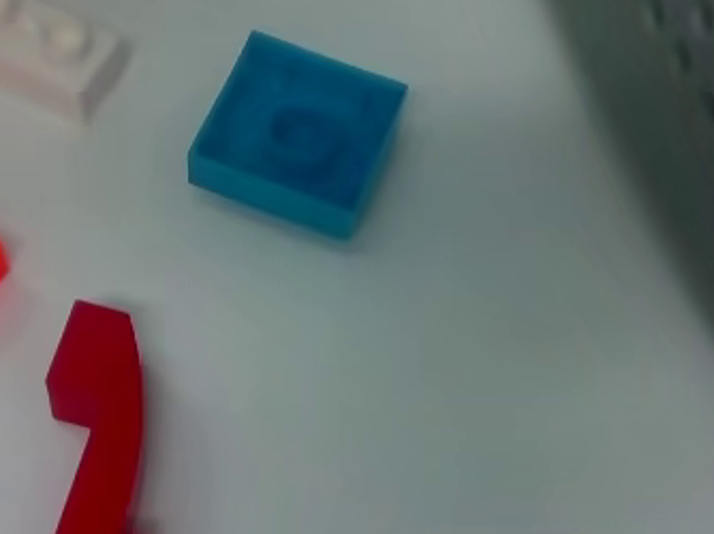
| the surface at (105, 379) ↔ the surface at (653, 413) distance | 9.4 centimetres |
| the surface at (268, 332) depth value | 22.7 centimetres |
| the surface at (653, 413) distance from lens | 22.7 centimetres |
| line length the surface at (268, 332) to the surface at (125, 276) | 2.8 centimetres |
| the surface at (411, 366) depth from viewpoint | 22.7 centimetres |
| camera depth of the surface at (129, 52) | 25.5 centimetres |
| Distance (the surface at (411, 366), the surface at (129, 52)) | 8.5 centimetres |
